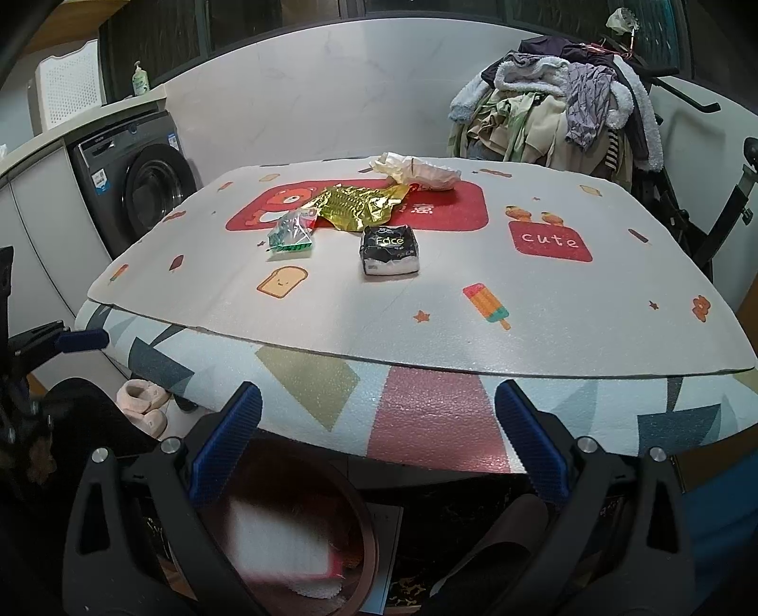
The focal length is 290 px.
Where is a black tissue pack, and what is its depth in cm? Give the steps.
Pixel: (390, 250)
Edge pixels: (359, 252), (418, 249)
Apparent span = √((418 − 359)² + (252 − 249)²) = 59 px
Actual span ≈ 5.3 cm
Depth = focal length × actual span ÷ apparent span = 290 × 5.3 ÷ 59 = 26.1 cm
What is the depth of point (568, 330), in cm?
18.9
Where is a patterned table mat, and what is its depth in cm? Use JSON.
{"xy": [474, 322], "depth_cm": 20.8}
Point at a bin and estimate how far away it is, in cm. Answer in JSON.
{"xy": [365, 521], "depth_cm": 23.6}
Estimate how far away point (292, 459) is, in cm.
31.5
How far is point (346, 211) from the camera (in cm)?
33.5
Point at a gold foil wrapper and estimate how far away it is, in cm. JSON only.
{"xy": [360, 206], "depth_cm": 33.0}
